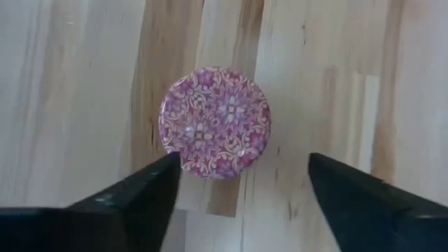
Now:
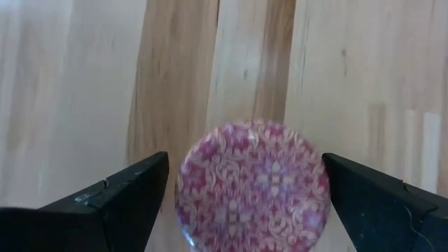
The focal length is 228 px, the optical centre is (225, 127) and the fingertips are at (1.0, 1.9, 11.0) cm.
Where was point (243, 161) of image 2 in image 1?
[209, 95]
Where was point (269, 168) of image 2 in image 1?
[227, 100]
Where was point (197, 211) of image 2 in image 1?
[174, 128]
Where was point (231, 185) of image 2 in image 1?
[199, 112]
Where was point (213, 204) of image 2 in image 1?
[186, 125]
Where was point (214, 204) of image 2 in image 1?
[186, 125]
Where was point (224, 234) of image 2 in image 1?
[191, 146]
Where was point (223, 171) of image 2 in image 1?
[195, 101]
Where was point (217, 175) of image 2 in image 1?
[190, 104]
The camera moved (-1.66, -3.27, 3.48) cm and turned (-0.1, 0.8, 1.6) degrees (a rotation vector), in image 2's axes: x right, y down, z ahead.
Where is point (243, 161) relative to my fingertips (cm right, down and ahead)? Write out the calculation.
Match in image 1: (209, 95)
Lens distortion: small
Without the rotation = (209, 95) rotated by (0.1, -0.8, -1.6) degrees = (205, 95)
Shift in y = 95 − 161 = -66 px
Pixels from centre = 95 − 127 = -32 px
Depth = (focal length × move down − pixels from centre × move ahead) ÷ shift = (228 × (-3.27) − (-32) × 3.48) ÷ (-66) = (-745.56 − (-111.36)) ÷ (-66) = -634.2 ÷ (-66) = 9.6 cm
Right of the camera = (x − centre x) × depth ÷ focal length = (243 − 225) × 9.6 ÷ 228 = 0.8 cm
Down from the camera = (y − centre y) × depth ÷ focal length = (161 − 127) × 9.6 ÷ 228 = 1.4 cm
From the fingertips = (right, down, depth) − fingertips = (0.8, 1.4, 9.6) − (1.0, 1.9, 11.0) = (-0.2, -0.5, -1.4) cm
Would the fingertips close on that exact spot? yes
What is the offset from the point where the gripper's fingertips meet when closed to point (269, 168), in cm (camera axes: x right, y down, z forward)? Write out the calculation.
Match in image 1: (227, 100)
Lens distortion: small
Without the rotation = (227, 100) rotated by (0.1, -0.8, -1.6) degrees = (223, 100)
Shift in y = 100 − 168 = -68 px
Pixels from centre = 100 − 127 = -27 px
Depth = (focal length × move down − pixels from centre × move ahead) ÷ shift = (228 × (-3.27) − (-27) × 3.48) ÷ (-68) = (-745.56 − (-93.96)) ÷ (-68) = -651.6 ÷ (-68) = 9.6 cm
Right of the camera = (x − centre x) × depth ÷ focal length = (269 − 225) × 9.6 ÷ 228 = 1.9 cm
Down from the camera = (y − centre y) × depth ÷ focal length = (168 − 127) × 9.6 ÷ 228 = 1.7 cm
From the fingertips = (right, down, depth) − fingertips = (1.9, 1.7, 9.6) − (1.0, 1.9, 11.0) = (0.9, -0.2, -1.4) cm
Would the fingertips close on that exact spot? yes
